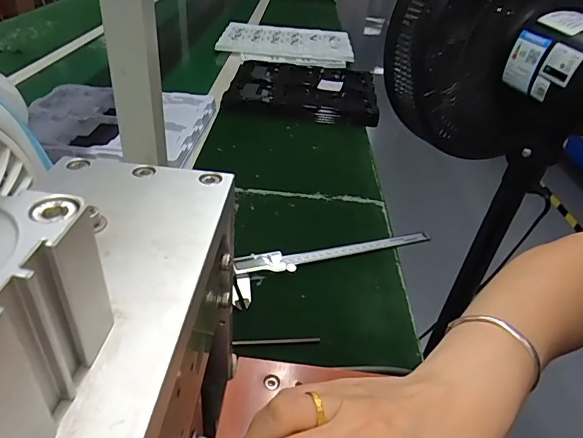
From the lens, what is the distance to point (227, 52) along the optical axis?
114.4 centimetres

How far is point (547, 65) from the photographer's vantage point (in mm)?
501

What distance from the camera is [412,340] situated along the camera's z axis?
442mm

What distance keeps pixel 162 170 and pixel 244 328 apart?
0.27 meters

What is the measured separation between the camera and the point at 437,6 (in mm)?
569

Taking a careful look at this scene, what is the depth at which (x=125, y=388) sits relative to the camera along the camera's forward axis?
0.10 m

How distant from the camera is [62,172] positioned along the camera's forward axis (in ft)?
0.60

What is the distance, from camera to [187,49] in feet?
7.77

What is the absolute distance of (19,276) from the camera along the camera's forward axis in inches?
3.06

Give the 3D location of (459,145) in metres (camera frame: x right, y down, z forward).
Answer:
(0.239, -0.104, 0.628)

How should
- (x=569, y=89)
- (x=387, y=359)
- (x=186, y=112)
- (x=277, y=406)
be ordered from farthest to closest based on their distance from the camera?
(x=186, y=112), (x=569, y=89), (x=387, y=359), (x=277, y=406)

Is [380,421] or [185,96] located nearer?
[380,421]

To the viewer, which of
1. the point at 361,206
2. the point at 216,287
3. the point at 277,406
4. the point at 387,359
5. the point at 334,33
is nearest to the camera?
the point at 277,406

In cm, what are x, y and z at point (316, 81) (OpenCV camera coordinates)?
(5.7, -31.7, 99.8)

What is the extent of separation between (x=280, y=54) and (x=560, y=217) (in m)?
1.77

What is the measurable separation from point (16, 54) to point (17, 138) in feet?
2.94

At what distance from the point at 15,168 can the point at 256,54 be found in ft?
3.05

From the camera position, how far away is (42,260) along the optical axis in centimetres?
8.3

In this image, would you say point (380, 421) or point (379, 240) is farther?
point (379, 240)

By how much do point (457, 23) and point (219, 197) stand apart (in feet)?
1.82

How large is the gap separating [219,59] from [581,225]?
1.96 metres

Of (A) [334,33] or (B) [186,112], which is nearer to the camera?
(B) [186,112]

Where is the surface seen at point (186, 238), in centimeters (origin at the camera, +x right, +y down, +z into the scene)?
(-3.8, 0.7, 15.4)
